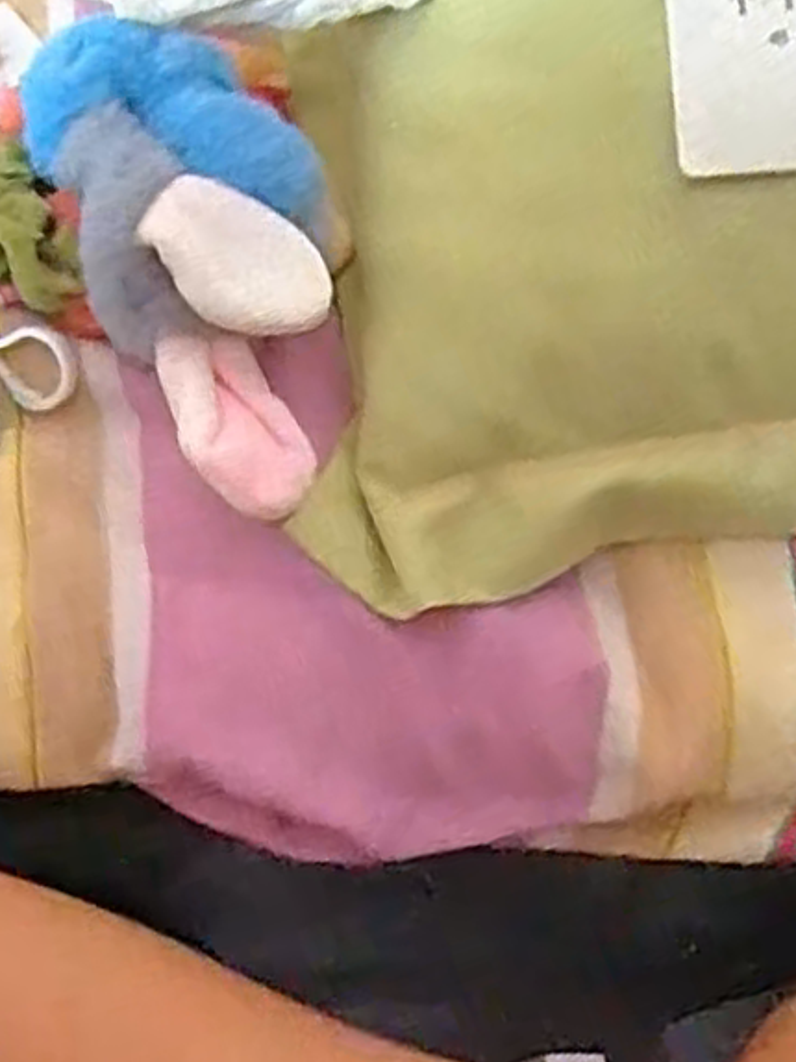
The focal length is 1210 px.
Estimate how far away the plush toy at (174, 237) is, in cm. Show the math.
Edges: (91, 14), (295, 508)
Real size ≈ 14.2 cm
Size in the image = sqrt((295 - 91)^2 + (508 - 14)^2) = 534 px
Distance = focal length * real size / size in the image = 1210 * 14.2 / 534 = 32.2 cm
